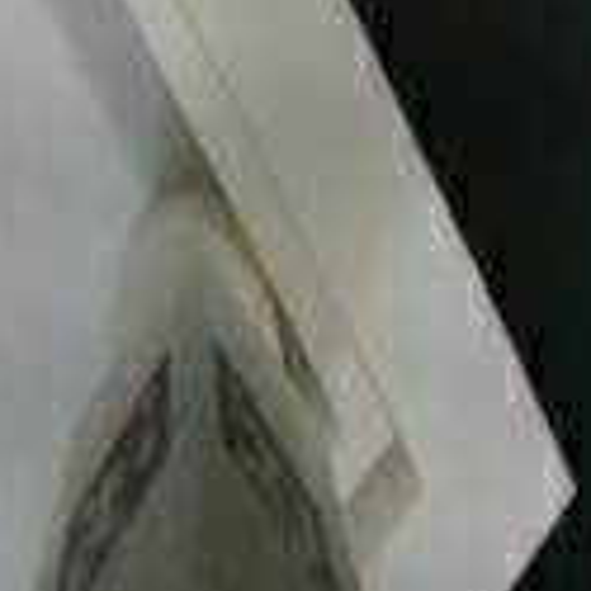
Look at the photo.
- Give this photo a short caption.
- Rounded gripper tip beside a pale slanted panel
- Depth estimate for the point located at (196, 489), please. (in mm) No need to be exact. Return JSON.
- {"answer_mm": 69}
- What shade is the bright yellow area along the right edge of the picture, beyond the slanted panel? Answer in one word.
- Black
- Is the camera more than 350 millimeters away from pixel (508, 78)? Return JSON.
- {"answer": false}
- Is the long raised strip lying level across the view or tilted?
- It is tilted, running diagonally from the upper left down to the lower right.
